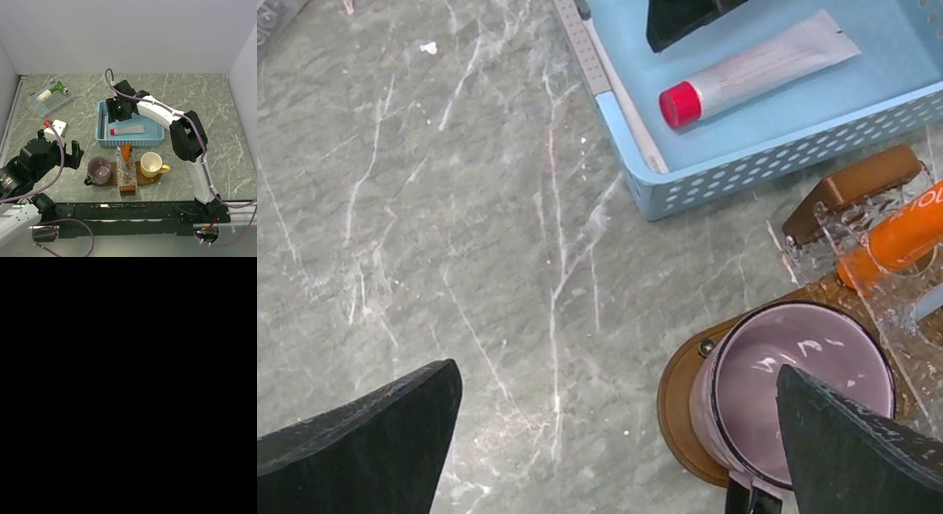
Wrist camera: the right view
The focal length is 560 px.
[request] If the end effector travels 0.31 meters straight along where it's pointed, does it stop short of the toothpaste at 937,198?
[reply] No
[request] distance left right from fingers to the toothpaste at 937,198?
[reply] 0.15 meters right
